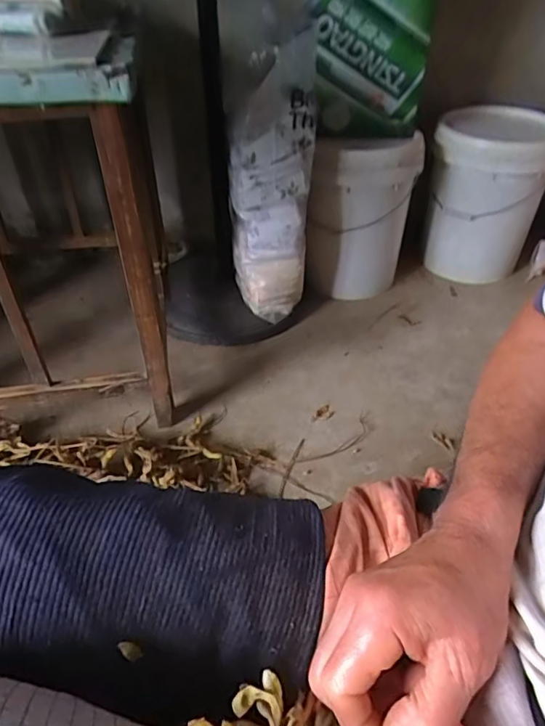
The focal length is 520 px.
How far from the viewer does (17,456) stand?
2.938ft

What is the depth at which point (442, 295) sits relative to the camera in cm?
140.0

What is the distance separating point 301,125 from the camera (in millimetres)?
1007

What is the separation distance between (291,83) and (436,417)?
71.4 centimetres

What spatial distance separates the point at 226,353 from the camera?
47.31 inches

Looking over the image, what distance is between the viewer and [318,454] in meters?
0.967

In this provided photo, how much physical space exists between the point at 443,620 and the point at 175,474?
25.49 inches

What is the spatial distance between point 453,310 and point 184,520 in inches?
44.44

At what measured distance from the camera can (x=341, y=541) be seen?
37.4 cm

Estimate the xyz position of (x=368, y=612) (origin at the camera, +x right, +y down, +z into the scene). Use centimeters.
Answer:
(4.9, 12.6, 26.2)

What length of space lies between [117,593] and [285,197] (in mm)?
933

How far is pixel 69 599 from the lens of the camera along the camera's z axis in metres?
0.320

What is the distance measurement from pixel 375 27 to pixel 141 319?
0.772 meters

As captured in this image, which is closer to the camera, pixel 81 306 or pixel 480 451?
pixel 480 451

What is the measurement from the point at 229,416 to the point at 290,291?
0.364 metres

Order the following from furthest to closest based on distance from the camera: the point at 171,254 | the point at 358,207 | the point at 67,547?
the point at 171,254 > the point at 358,207 > the point at 67,547

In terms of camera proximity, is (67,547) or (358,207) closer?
(67,547)

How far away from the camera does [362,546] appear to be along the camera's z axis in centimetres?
37.6

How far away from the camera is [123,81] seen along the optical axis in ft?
1.963

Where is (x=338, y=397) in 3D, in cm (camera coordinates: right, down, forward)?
(13.7, 7.2, 108.3)

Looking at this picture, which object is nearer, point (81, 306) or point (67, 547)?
point (67, 547)

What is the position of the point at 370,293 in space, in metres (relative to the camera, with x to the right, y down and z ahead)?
(0.258, -0.182, 1.359)

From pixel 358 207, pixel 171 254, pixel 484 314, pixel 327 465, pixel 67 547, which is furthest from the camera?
pixel 171 254
